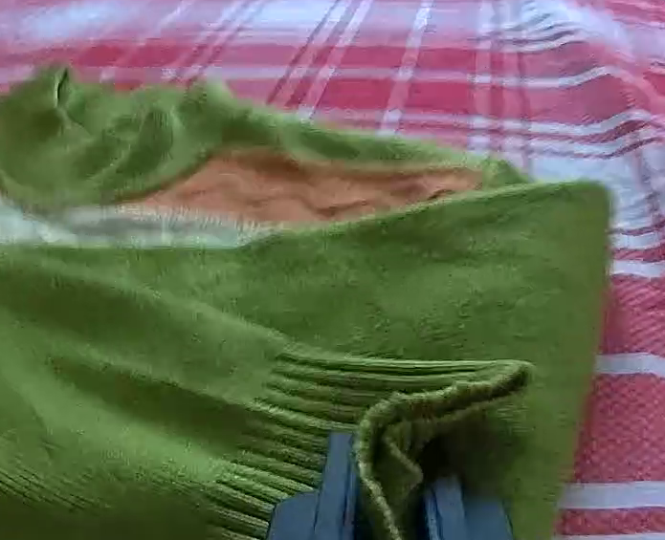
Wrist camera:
> dist point <46, 348> to point <556, 459>?
[a] 8.9 inches
[b] 5.3 inches
b
> What depth does the camera see point <46, 348> at?
[a] 6.0 inches
[b] 2.8 inches
a
> camera to point <556, 459> distance pls
[a] 9.4 inches
[b] 19.4 inches
[c] 4.6 inches
c
